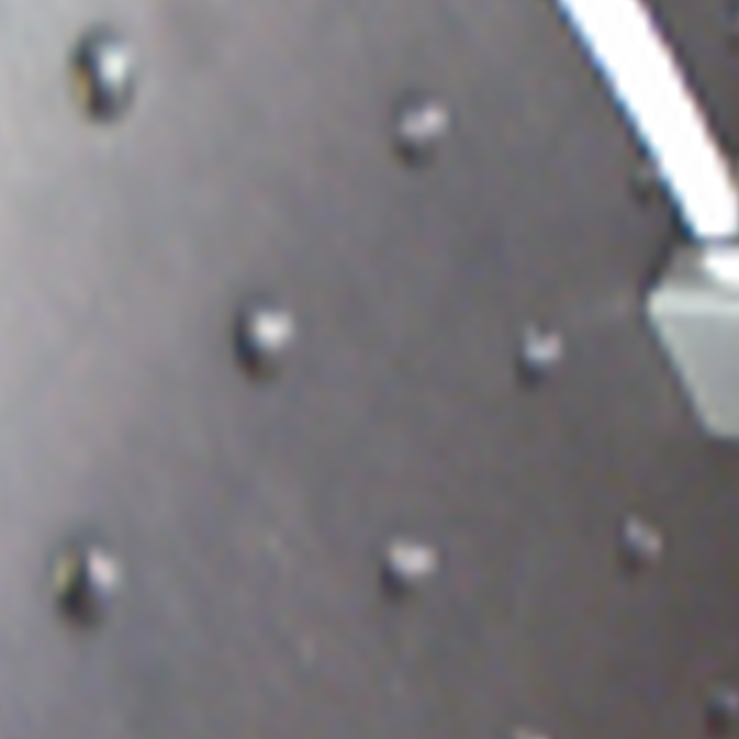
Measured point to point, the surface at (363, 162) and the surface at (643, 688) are 62 mm apart.
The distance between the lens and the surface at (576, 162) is 135 mm.
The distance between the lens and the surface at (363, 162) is 119 mm.
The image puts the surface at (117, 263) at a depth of 106 mm.
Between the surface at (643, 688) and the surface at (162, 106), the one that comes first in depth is the surface at (162, 106).
